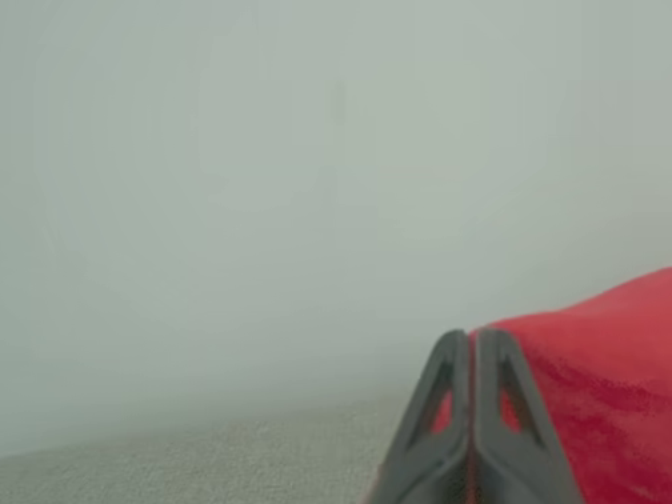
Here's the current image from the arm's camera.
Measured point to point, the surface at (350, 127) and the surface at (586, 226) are 186 mm apart.
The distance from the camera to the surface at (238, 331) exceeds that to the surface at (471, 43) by 82 mm.
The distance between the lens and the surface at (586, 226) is 463 mm.
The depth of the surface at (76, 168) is 470 mm.
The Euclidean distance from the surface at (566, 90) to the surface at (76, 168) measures 330 mm.
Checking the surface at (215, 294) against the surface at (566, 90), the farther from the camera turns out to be the surface at (215, 294).
